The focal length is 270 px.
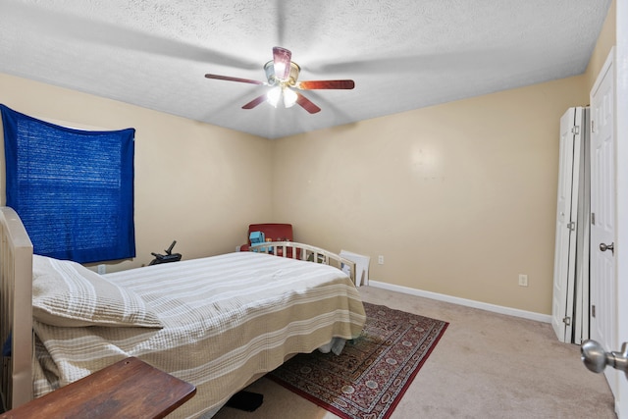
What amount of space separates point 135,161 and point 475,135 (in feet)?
12.9

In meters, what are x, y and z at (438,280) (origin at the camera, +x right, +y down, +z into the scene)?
(1.49, 0.85, 3.28)

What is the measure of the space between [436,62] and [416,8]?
0.75 meters

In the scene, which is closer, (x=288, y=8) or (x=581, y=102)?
(x=288, y=8)

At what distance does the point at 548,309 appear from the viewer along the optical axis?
2.65 m

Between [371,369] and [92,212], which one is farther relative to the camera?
[92,212]

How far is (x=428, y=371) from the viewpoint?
1887 millimetres

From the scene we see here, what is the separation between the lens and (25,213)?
2.54m

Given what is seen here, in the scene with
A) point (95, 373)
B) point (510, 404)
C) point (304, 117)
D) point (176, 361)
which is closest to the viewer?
point (95, 373)

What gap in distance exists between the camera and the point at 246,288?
5.75 ft

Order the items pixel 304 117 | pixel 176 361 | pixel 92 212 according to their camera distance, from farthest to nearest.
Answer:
pixel 304 117, pixel 92 212, pixel 176 361

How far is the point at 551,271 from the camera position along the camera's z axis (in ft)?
8.64

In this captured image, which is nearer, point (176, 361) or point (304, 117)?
point (176, 361)

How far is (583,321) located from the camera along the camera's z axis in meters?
2.17

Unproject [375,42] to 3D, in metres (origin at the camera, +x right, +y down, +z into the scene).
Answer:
(0.45, -1.23, 2.01)

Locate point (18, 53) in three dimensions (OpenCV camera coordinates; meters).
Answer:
(-2.36, -1.24, 2.17)

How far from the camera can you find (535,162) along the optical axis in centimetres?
270

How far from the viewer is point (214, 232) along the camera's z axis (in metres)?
4.09

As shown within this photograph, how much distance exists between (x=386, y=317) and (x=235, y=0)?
2.86m

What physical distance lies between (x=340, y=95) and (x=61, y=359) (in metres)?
2.93

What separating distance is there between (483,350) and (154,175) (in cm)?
388

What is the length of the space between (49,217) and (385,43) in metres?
3.45

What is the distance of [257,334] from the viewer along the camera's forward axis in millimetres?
1477
